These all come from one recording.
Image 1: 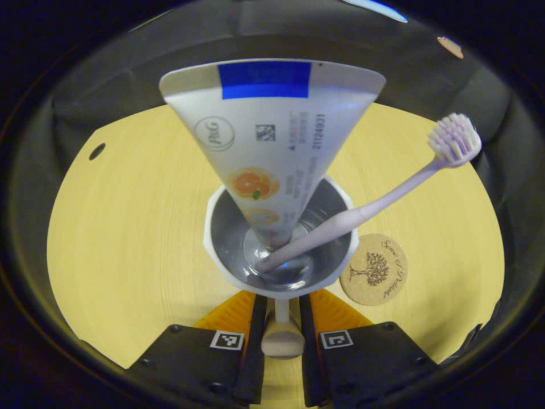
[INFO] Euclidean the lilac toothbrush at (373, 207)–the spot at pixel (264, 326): 9.7 cm
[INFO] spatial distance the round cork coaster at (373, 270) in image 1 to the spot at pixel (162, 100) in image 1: 63.9 cm
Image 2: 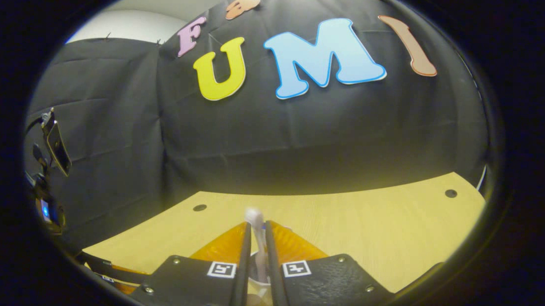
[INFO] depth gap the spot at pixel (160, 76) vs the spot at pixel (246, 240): 68.2 cm
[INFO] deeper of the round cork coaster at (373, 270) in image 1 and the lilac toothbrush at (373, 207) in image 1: the round cork coaster
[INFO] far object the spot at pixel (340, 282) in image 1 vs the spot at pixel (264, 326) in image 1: the spot at pixel (340, 282) in image 1
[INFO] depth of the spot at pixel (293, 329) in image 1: 7.6 cm
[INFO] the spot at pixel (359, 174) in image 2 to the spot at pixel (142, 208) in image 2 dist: 107.3 cm
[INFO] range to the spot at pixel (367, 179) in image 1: 24.6 cm
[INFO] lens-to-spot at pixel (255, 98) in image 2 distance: 55.1 cm
